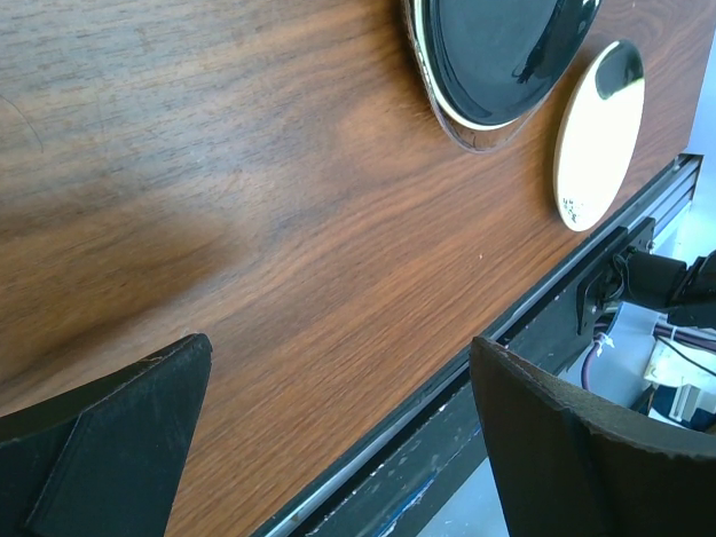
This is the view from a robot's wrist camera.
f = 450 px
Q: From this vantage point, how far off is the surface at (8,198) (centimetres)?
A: About 13.0 cm from the camera.
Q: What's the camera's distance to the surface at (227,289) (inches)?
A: The depth is 7.4 in.
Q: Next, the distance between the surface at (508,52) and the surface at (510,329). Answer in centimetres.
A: About 24.4 cm apart.
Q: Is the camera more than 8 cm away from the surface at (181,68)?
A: yes
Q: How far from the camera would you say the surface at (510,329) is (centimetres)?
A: Maybe 40.1 cm.
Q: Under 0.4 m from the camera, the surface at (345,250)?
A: yes
